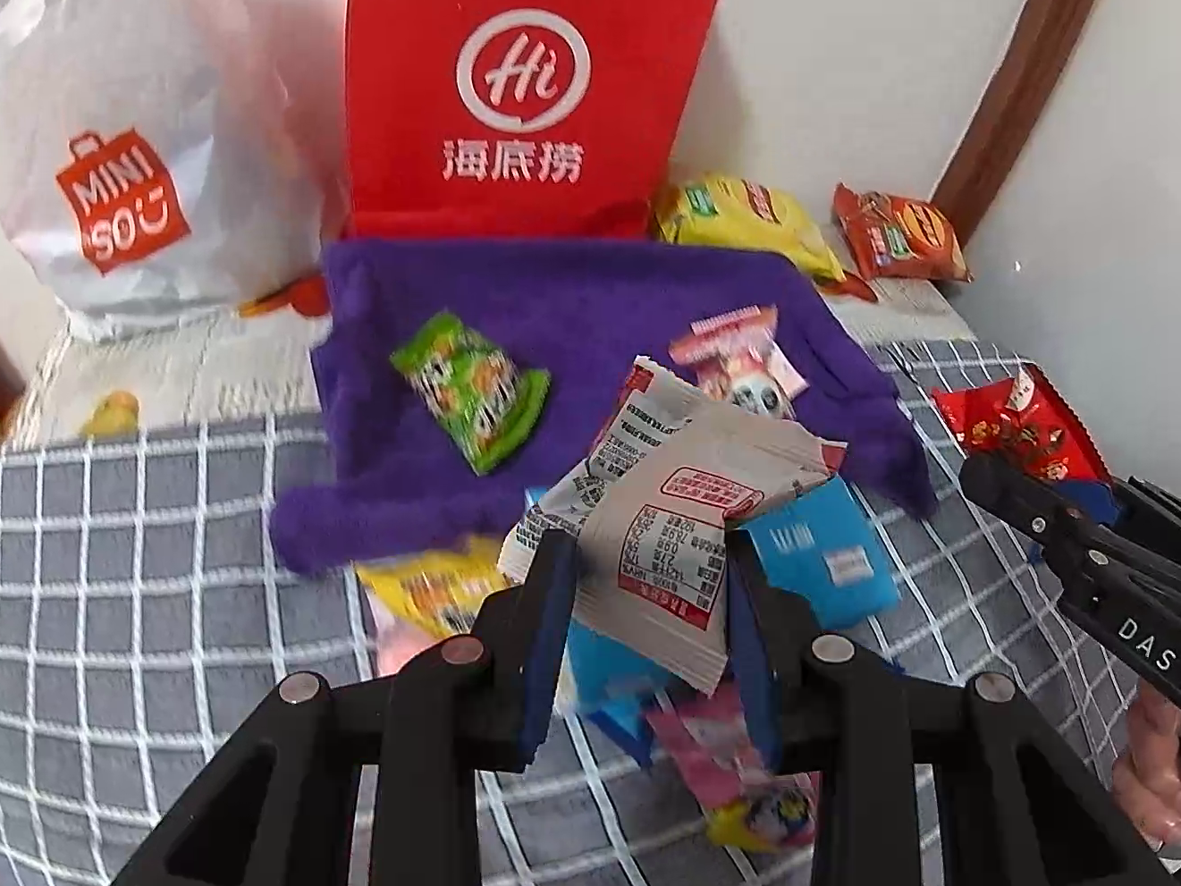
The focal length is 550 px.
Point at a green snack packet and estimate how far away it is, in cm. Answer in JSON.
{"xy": [476, 403], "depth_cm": 26.5}
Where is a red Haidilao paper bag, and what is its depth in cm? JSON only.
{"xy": [529, 72], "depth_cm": 29.2}
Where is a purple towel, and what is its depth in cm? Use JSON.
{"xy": [583, 314], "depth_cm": 37.5}
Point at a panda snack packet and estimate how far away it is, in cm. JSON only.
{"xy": [739, 367], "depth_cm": 29.7}
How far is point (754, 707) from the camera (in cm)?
7.5
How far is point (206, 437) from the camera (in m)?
0.230
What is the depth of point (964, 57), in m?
0.470
